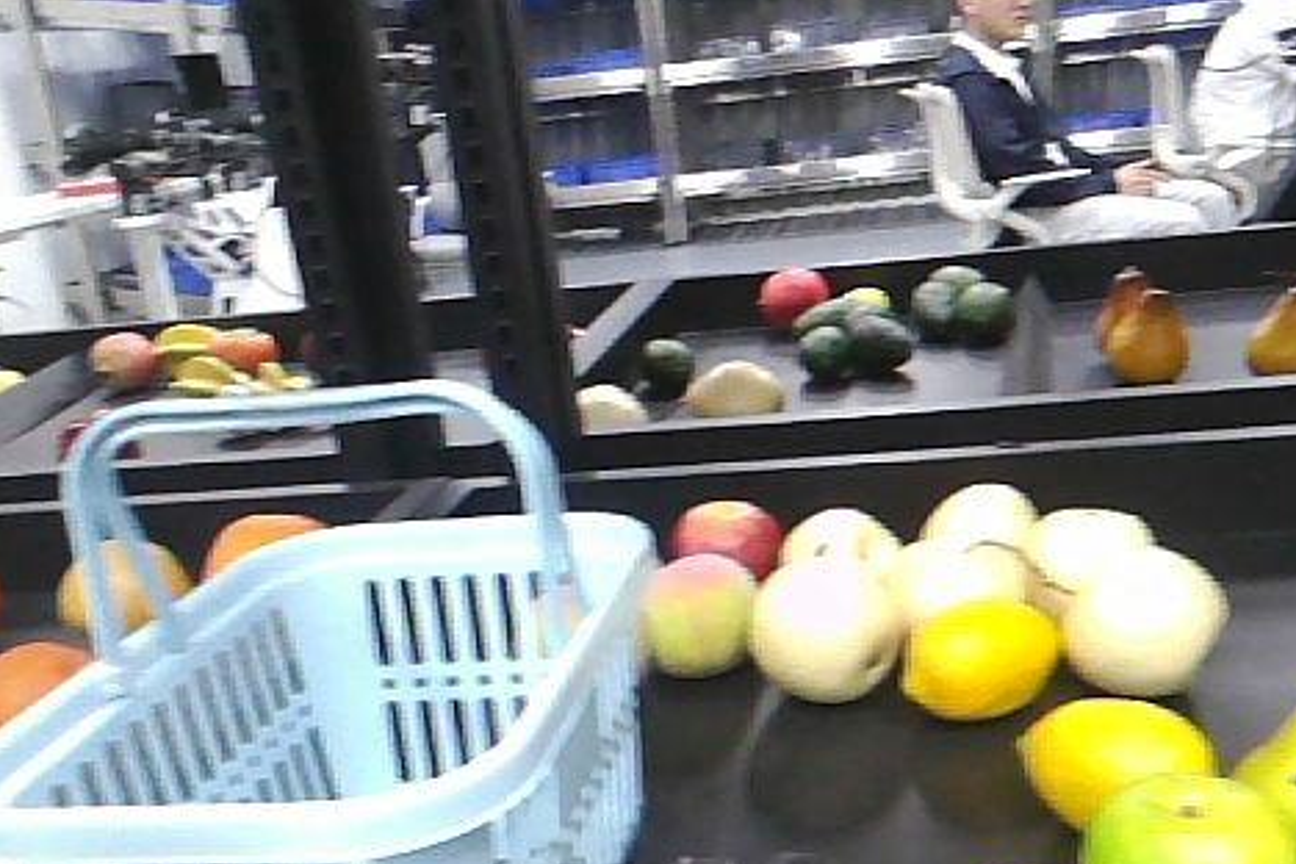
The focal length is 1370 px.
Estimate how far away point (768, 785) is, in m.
0.697
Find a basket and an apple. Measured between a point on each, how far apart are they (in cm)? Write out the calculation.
Basket: pixel (319, 821), depth ≈ 40.1 cm
Apple: pixel (702, 594), depth ≈ 80.7 cm
Difference in the image plane ≈ 12.4 cm
Depth difference = 80.7 - 40.1 = 40.6 cm
Straight-line distance = sqrt(difference in the image plane^2 + depth difference^2) = sqrt(12.4^2 + 40.6^2) = 42.5 cm
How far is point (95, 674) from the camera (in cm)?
52.8
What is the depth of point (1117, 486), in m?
0.948
